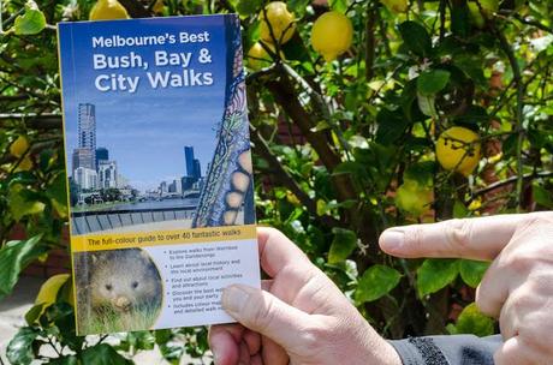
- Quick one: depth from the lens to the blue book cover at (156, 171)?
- Approximately 96.1 centimeters.
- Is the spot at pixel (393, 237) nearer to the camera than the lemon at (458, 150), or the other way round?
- The spot at pixel (393, 237) is the nearer one.
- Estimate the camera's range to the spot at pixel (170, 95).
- The spot at pixel (170, 95) sits about 96.6 centimeters away.
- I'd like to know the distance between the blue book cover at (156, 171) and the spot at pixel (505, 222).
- It comes to 28.1 centimeters.
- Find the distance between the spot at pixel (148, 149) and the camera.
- Estimated at 96.0 centimeters.
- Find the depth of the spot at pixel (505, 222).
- 88.1 centimeters from the camera.
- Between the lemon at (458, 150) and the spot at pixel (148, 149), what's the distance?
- I'd say 48.2 centimeters.
